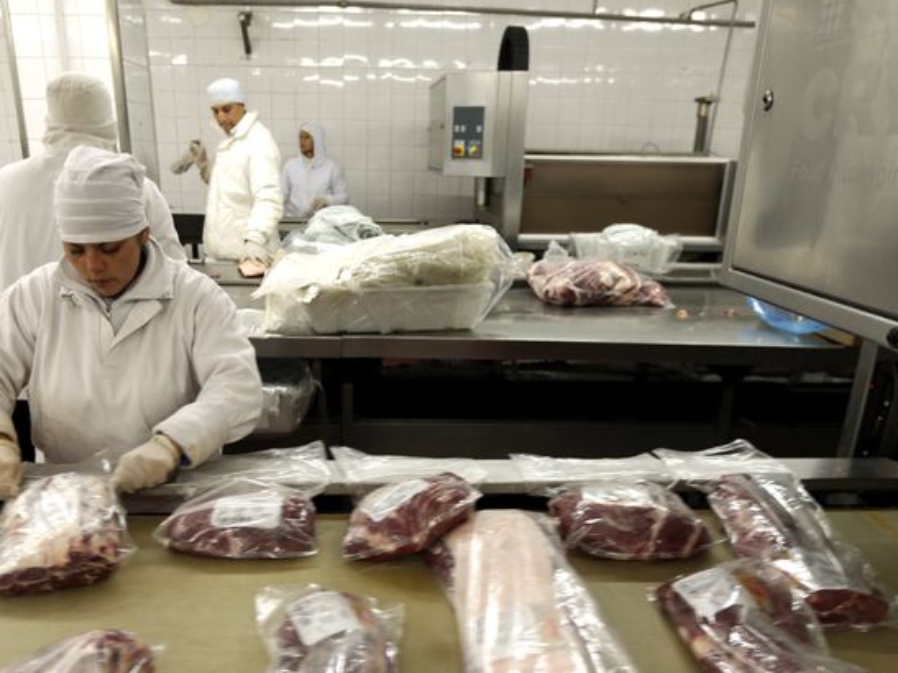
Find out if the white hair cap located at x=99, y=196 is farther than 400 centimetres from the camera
no
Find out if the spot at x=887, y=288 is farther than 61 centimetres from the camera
yes
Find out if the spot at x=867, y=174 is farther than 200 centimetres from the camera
no
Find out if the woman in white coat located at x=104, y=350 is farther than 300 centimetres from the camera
no
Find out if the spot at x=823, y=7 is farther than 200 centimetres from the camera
no
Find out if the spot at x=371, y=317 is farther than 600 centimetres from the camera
no
